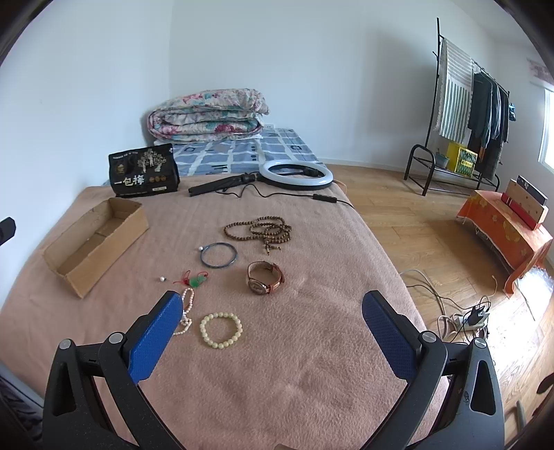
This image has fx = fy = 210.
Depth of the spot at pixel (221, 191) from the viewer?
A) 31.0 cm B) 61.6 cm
B
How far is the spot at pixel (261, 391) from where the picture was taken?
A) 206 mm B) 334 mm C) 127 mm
A
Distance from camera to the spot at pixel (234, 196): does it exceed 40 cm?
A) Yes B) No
A
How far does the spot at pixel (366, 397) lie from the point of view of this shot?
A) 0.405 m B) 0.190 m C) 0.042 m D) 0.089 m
B
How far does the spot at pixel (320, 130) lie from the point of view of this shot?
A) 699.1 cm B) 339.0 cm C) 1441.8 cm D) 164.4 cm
D
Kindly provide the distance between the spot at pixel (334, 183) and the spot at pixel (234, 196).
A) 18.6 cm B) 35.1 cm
B
